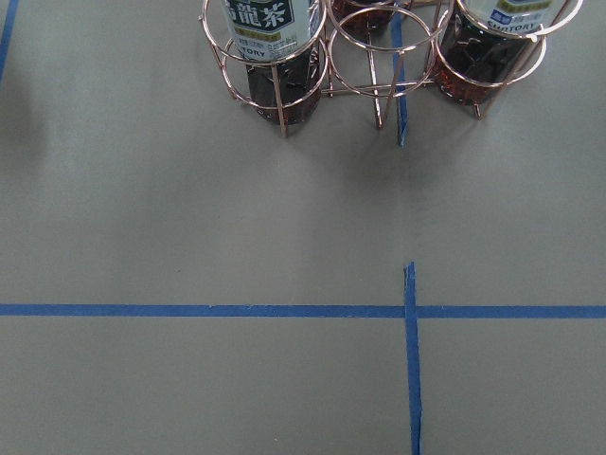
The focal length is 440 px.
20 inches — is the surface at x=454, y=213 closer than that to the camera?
Yep.
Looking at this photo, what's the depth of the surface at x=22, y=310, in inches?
15.0 inches.
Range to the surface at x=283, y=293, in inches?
14.6 inches.
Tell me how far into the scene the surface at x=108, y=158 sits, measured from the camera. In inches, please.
16.2 inches.
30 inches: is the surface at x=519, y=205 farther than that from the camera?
Nope.
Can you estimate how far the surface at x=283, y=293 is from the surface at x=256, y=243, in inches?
2.0 inches.
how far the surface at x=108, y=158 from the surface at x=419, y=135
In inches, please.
11.4 inches.
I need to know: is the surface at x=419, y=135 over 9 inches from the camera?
Yep.
